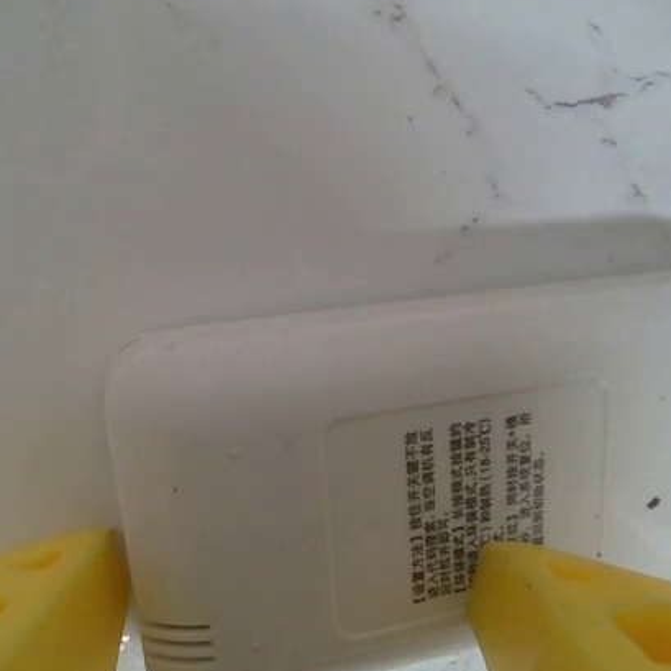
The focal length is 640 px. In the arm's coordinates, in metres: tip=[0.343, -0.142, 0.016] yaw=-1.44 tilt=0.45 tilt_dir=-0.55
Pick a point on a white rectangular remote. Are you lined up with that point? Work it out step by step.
White rectangular remote: pixel (433, 435)
Where the gripper would land: (306, 564)
Error right in the picture ≈ 0.013 m
Error up in the picture ≈ 0.021 m
Picture right, in the arm's axes = (cos(yaw), sin(yaw)) = (cos(-1.44), sin(-1.44)) = (0.130, -0.991)
Picture up, in the arm's axes = (-sin(yaw), cos(yaw)) = (0.991, 0.130)
Move = error right × picture right + error up × picture up = 0.013 × (0.130, -0.991) + 0.021 × (0.991, 0.130) = (0.023, -0.010) m
New position = tip + move = (0.343, -0.142) + (0.023, -0.010) = (0.366, -0.152) m
Distance to move = √(0.023² + (-0.010)²) = 0.025 m
Lined up (within 0.02 m)? 0.025 ≥ 0.02, so no
